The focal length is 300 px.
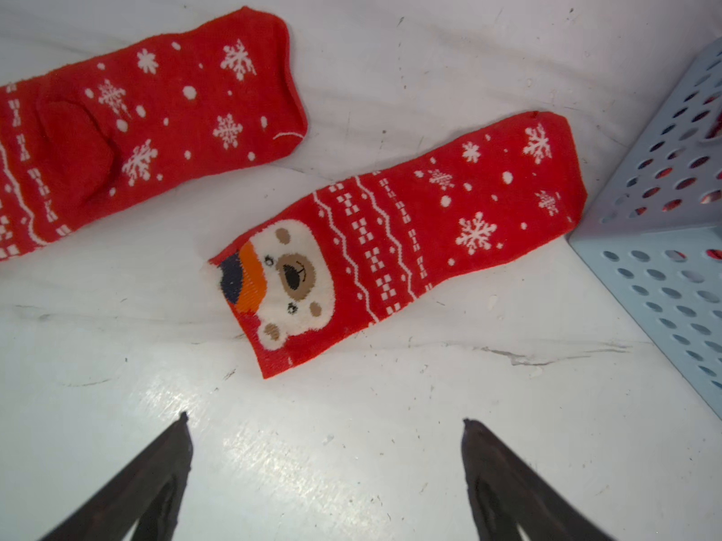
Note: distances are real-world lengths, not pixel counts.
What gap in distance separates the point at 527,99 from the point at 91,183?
0.267m

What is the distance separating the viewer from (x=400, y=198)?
0.591 ft

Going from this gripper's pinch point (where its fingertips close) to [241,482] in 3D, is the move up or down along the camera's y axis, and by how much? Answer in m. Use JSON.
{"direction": "down", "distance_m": 0.062}

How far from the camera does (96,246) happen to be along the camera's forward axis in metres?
0.147

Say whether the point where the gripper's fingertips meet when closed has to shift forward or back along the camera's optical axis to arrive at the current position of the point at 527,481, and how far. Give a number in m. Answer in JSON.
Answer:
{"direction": "back", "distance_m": 0.019}

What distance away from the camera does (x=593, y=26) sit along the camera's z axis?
0.233m

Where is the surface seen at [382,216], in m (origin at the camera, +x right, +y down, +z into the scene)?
(0.011, -0.029, 0.175)

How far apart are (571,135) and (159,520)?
0.919ft

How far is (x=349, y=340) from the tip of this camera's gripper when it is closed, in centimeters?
8.9

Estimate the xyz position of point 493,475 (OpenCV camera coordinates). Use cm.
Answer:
(3.5, 5.2, 8.7)

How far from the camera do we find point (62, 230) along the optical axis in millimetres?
131

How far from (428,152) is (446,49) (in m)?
0.065

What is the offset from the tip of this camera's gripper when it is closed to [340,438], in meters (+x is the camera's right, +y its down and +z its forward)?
(-0.004, 0.044, 0.086)

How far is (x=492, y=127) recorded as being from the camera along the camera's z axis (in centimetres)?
20.5

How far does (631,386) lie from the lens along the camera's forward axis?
24.0 centimetres

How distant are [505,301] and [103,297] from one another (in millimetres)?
240

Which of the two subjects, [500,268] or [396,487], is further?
[500,268]

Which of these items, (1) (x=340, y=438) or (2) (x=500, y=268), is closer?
(1) (x=340, y=438)

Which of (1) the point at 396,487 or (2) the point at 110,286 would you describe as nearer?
(2) the point at 110,286

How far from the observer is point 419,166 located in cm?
18.9

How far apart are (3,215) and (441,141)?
0.240 m

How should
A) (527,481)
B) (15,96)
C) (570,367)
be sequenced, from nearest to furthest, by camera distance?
(527,481) → (15,96) → (570,367)

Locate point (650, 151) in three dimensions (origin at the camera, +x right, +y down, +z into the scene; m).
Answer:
(0.189, -0.074, 0.220)

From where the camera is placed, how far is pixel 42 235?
130 mm

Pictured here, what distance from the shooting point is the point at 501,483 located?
0.084m

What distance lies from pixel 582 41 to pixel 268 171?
0.240 m

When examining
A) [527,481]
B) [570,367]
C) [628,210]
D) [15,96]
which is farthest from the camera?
[570,367]
